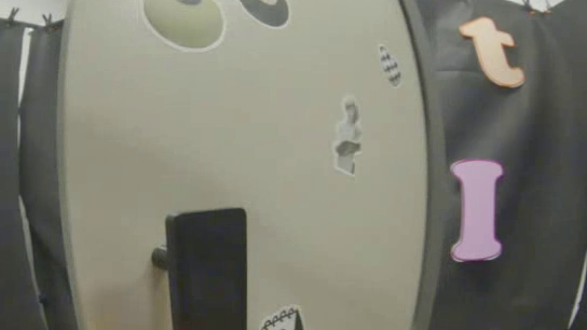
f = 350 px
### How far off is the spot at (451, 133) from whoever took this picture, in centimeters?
It's about 92.3 centimeters away.

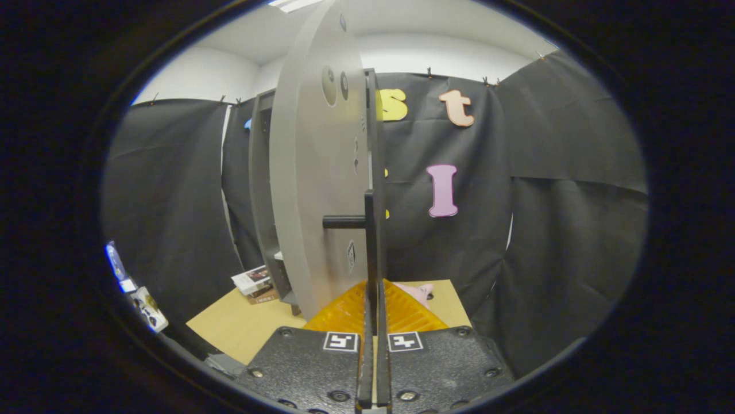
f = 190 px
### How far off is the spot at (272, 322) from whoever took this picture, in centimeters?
It's about 54.8 centimeters away.

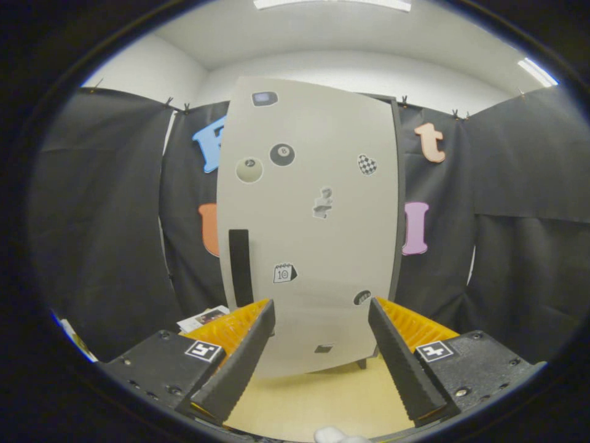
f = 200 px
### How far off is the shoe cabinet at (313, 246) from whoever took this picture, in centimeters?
It's about 34.2 centimeters away.

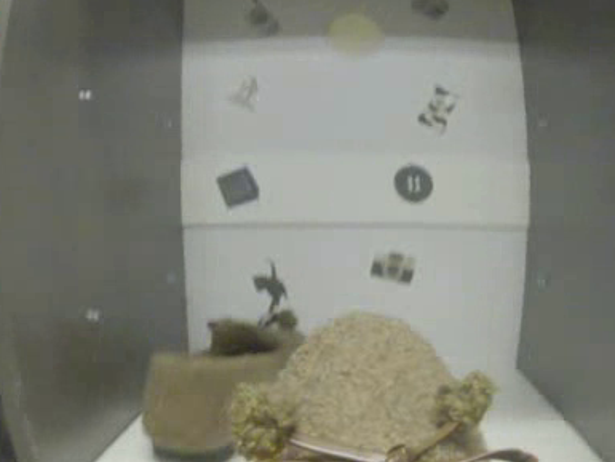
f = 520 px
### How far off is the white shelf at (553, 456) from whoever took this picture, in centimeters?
It's about 28.4 centimeters away.

